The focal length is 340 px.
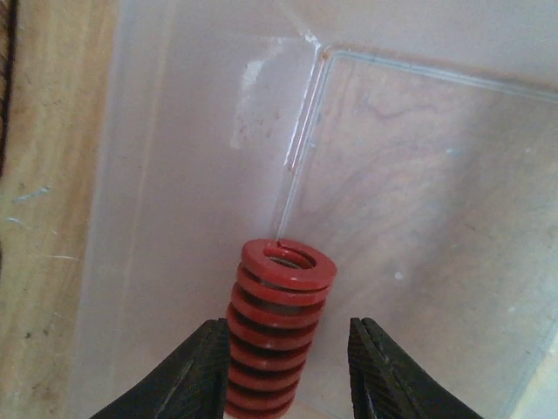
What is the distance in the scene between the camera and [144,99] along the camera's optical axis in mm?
142

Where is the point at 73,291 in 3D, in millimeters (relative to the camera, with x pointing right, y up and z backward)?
(-112, -41, -178)

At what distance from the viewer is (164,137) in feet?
0.461

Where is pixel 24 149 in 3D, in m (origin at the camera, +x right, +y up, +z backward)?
(-0.137, 0.034, -0.177)

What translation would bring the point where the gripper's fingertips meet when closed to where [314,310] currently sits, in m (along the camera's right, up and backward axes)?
(0.008, 0.005, -0.007)

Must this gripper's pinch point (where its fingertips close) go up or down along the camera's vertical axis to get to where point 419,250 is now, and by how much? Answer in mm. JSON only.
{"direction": "up", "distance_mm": 22}

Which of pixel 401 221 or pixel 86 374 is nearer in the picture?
pixel 401 221

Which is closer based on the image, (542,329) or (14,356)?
(542,329)

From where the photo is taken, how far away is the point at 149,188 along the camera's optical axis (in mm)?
148

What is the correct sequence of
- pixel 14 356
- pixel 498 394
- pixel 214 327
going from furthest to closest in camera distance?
pixel 14 356 > pixel 498 394 > pixel 214 327

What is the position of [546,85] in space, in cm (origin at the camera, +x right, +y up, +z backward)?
(6.9, 3.4, -8.9)

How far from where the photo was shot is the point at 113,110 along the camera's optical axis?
14.9cm

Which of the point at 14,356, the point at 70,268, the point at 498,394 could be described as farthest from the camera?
the point at 14,356

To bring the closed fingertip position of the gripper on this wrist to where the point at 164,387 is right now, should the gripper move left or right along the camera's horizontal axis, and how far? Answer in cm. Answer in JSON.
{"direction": "left", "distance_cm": 2.1}

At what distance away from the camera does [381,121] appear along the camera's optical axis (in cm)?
10.6

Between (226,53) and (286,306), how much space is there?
0.092 metres

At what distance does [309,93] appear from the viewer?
0.373 feet

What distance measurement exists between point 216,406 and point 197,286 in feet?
0.222

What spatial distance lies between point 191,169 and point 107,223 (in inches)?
2.25

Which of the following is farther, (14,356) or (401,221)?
(14,356)

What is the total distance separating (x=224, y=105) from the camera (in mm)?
127

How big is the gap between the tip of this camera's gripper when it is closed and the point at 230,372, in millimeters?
22

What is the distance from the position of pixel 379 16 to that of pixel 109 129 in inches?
4.75

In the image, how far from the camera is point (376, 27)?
0.103 metres

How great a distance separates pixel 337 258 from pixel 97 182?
0.390 feet

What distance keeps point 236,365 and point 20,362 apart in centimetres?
18.9

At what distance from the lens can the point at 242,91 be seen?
0.405ft
